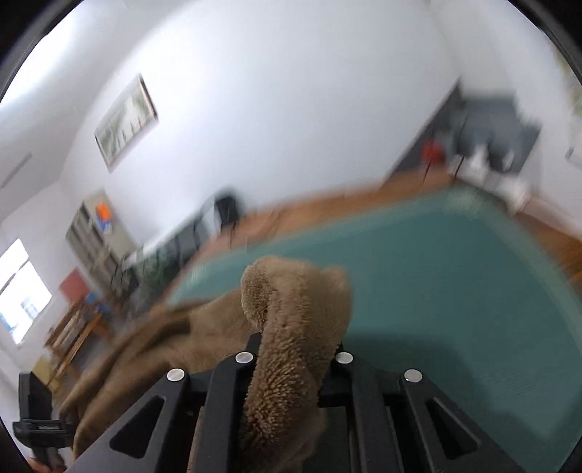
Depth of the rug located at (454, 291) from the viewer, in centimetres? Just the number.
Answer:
20.5
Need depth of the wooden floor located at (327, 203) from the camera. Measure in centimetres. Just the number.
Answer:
59.8
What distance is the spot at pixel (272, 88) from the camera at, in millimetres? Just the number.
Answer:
1451
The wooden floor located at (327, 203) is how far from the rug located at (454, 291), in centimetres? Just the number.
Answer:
44.4
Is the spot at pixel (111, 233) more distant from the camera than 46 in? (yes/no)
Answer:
Yes.
